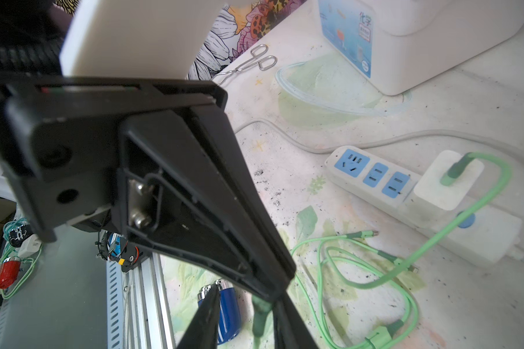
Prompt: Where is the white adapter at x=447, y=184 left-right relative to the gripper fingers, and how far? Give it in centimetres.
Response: 17.8 centimetres right, roughly.

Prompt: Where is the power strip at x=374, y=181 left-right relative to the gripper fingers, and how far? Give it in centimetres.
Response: 16.5 centimetres right, roughly.

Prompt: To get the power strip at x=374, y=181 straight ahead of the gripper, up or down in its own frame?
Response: Go down.

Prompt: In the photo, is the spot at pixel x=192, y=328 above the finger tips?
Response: No.

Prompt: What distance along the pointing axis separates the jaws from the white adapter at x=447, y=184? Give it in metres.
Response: About 0.094 metres, forward only.

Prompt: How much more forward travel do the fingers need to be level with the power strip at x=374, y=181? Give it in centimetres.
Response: About 16.6 centimetres along the axis.

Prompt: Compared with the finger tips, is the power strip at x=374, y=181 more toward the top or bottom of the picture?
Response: The power strip at x=374, y=181 is nearer the top of the picture than the finger tips.

